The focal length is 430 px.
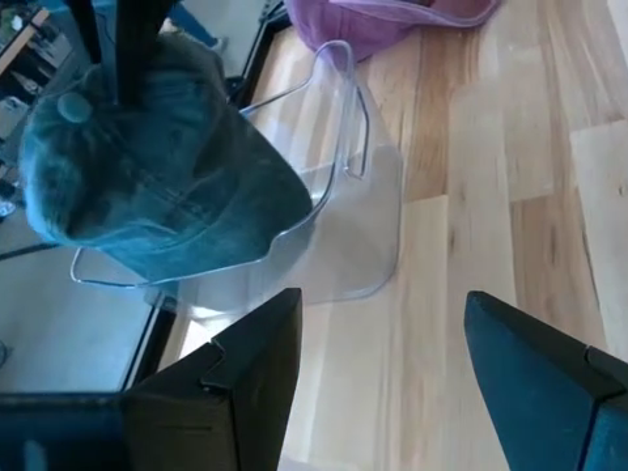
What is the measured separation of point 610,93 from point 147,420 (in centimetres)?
35.5

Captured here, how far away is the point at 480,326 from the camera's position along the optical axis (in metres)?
0.094

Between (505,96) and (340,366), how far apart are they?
25.6cm

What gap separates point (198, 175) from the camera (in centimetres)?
31.0

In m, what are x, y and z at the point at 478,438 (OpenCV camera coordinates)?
(0.091, 0.113, 0.225)

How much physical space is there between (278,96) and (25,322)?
2.680 meters

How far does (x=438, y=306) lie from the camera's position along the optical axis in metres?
0.280

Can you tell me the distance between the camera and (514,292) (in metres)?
0.254

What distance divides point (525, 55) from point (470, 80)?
4.9 centimetres

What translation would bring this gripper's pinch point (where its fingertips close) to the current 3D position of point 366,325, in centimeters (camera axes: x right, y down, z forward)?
(1.8, 4.5, 19.8)

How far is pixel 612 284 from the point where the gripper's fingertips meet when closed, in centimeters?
18.8

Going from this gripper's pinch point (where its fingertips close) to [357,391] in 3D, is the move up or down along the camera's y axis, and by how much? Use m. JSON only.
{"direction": "down", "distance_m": 0.086}

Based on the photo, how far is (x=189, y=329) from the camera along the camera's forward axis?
0.419 meters

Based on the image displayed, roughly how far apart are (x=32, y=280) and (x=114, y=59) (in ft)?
10.148

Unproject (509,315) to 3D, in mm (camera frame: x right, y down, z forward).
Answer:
(42, 17, 87)

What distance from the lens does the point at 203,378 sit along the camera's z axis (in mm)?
63

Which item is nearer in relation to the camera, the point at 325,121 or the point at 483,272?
the point at 483,272

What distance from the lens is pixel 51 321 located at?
2.412 m

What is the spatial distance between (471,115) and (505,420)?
0.317 m

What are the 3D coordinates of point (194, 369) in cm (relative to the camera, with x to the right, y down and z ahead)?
(-1.8, 2.0, 6.6)

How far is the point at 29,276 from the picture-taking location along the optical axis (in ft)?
9.509

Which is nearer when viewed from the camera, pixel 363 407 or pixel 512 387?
pixel 512 387

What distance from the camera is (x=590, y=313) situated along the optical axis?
223 mm

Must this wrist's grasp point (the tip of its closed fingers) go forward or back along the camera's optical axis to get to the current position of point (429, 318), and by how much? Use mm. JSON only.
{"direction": "forward", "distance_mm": 172}

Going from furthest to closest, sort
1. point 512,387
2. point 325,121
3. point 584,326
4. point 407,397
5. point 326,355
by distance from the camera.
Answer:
1. point 325,121
2. point 326,355
3. point 407,397
4. point 584,326
5. point 512,387

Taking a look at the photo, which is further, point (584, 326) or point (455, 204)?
point (455, 204)

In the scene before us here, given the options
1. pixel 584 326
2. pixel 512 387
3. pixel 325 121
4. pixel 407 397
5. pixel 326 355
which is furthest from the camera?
pixel 325 121
